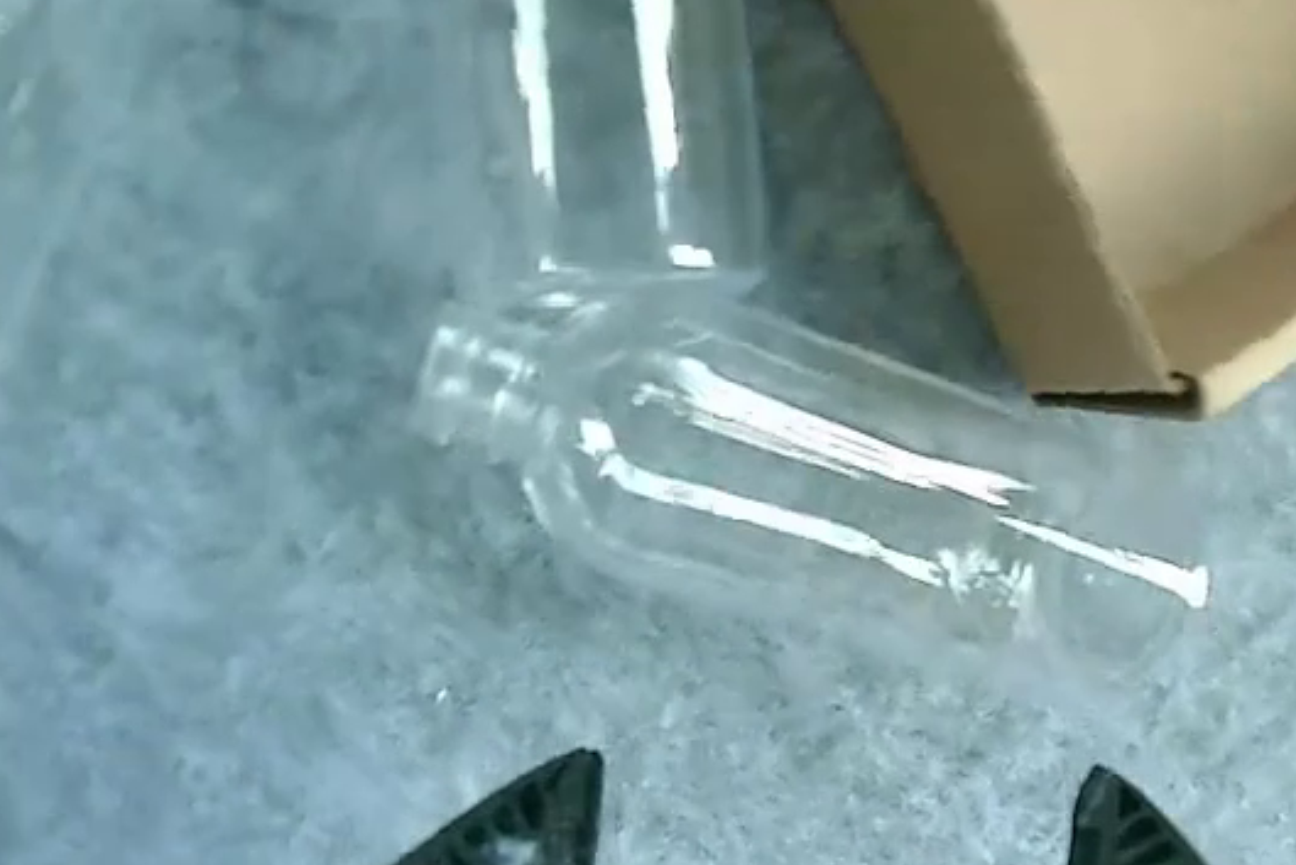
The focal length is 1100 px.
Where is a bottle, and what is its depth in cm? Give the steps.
Pixel: (731, 457)
Edge pixels: (426, 356), (1186, 610)
Size in the image = sqrt((1186 - 426)**2 + (610 - 356)**2) = 801 px
Real size ~ 13.7 cm
Distance from the camera = focal length * real size / size in the image = 1100 * 13.7 / 801 = 18.8 cm
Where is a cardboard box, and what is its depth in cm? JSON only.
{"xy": [1182, 185], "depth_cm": 18.5}
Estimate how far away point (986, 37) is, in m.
0.138
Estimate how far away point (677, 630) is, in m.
0.176
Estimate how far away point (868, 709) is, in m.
0.186
